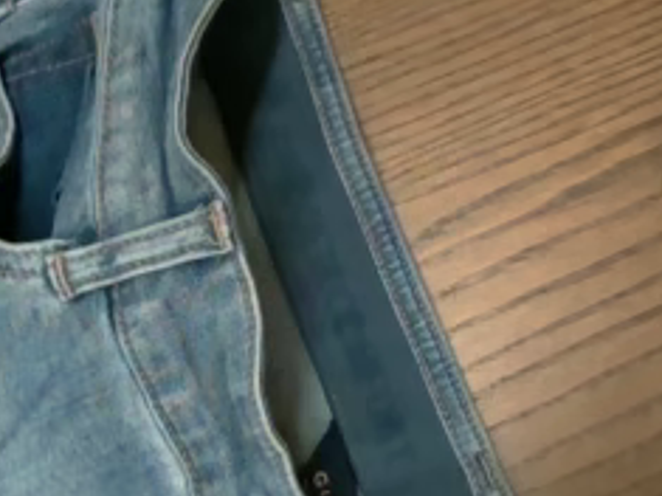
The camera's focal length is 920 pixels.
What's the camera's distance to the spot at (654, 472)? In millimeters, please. 250 mm.
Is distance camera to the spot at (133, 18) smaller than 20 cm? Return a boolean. False
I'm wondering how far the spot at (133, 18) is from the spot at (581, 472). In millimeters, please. 188 mm.
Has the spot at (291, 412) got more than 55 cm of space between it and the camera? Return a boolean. False
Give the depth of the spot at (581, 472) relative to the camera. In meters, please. 0.253 m.
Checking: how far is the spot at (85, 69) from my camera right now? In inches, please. 11.5 in.
